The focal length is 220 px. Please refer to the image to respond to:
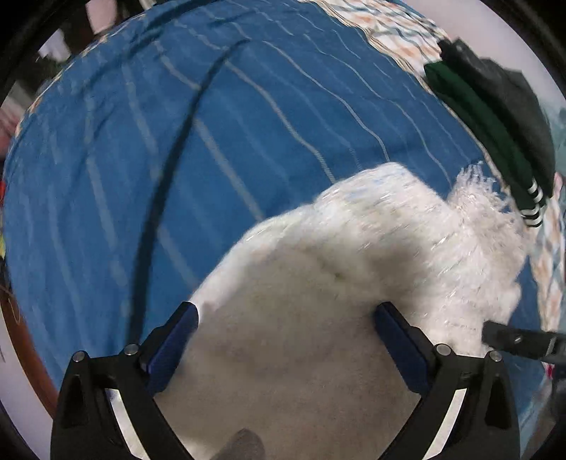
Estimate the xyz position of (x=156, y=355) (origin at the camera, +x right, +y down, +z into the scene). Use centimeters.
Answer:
(-4.6, 4.2, 6.0)

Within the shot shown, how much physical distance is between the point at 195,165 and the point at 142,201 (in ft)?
0.137

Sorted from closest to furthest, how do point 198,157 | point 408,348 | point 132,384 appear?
1. point 132,384
2. point 408,348
3. point 198,157

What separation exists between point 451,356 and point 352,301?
0.057 m

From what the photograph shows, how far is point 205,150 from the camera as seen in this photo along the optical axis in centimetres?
12.9

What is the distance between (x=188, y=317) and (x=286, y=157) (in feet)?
0.367

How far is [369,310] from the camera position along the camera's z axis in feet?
0.327

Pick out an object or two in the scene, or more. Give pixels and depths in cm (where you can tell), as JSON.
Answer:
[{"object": "blue striped bedspread", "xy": [176, 141]}, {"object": "checked sheet", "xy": [389, 25]}, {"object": "thick white fuzzy knit garment", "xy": [353, 268], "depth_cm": 10.5}]

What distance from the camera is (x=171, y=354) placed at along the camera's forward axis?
71mm

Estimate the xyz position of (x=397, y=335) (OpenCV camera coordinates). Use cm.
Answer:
(4.9, 4.1, 7.7)

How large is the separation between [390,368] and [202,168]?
15.8 centimetres

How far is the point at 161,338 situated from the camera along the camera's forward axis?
0.228 ft

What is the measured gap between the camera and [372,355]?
9.0cm

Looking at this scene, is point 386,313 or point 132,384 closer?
point 132,384

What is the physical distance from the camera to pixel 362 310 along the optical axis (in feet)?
0.327

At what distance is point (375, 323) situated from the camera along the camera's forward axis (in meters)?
0.097

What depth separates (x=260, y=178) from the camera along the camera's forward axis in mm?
129

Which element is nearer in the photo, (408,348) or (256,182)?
(408,348)
